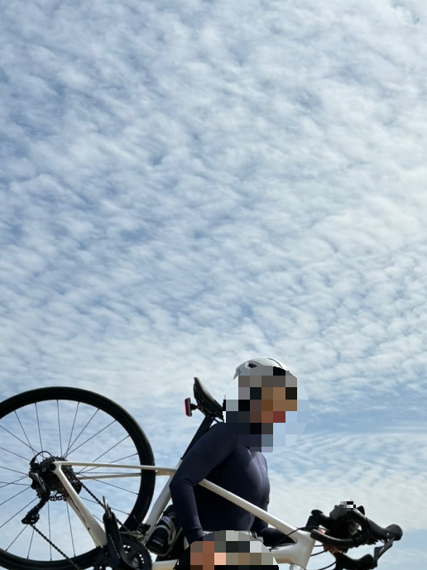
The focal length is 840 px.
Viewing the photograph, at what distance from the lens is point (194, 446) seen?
17.0ft

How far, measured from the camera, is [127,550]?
486cm

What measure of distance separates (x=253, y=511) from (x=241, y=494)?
266mm

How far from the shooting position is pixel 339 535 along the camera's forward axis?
479 centimetres

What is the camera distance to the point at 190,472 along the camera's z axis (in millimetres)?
5031

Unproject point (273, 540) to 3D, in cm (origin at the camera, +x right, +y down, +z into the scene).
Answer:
(38, 165, 525)

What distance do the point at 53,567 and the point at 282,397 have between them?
1.84 metres

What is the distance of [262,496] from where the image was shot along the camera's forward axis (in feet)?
17.6

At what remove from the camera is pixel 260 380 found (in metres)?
5.19

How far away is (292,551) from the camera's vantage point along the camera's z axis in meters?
4.86

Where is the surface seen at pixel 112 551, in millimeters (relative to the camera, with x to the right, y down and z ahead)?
(-596, 1581, 4869)

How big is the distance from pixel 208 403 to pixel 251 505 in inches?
28.7

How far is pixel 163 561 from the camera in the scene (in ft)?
16.6

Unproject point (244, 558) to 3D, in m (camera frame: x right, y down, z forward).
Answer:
(0.18, 1.60, 4.78)

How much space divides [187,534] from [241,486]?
64 cm

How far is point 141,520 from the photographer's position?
5401mm
